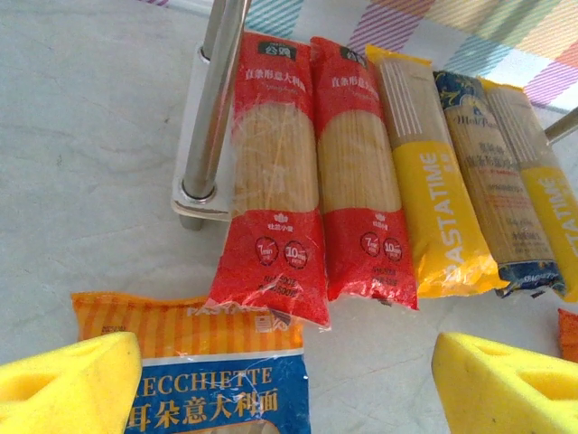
### Looking at the picture, would you say the red box seen at 272,181 is left or right of the dark blue box seen at 492,181?
left

### Determine if the red box seen at 272,181 sits right or left of the yellow box seen at 424,181 in the picture.
left

### Looking at the dark blue box seen at 492,181, would the blue-and-orange bag seen at 218,398 have to come closer to the camera or go farther from it to end up there?
farther

